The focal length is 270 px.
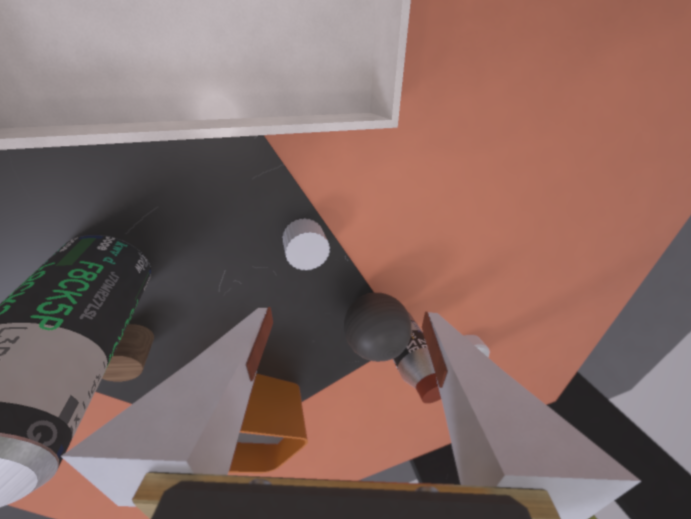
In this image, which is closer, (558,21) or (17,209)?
(17,209)

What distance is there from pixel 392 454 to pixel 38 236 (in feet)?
2.23

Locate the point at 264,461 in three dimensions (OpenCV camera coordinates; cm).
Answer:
(-9.6, 23.9, 31.7)

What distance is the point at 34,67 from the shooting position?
0.13m

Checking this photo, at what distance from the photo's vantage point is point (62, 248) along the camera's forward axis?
0.16 meters

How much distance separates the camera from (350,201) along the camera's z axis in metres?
0.22

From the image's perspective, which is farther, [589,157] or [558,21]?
[589,157]

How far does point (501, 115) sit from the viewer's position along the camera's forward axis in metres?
0.22

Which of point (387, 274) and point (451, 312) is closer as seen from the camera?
point (387, 274)

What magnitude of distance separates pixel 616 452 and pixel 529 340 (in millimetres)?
1123

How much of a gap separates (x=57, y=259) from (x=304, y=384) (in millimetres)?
277

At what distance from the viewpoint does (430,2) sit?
0.16 meters

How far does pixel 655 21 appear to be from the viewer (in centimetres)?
21.2

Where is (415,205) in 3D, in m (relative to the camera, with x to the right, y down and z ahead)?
(0.063, -0.049, 0.243)

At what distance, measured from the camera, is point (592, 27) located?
20.1cm

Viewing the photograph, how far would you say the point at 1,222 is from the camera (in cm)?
16.2

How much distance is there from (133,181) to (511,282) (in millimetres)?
405

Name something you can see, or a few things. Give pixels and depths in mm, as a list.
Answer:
- cylinder [130,354]: 206 mm
- bottle [418,366]: 264 mm
- can [51,359]: 111 mm
- cap [305,244]: 204 mm
- ball [377,327]: 236 mm
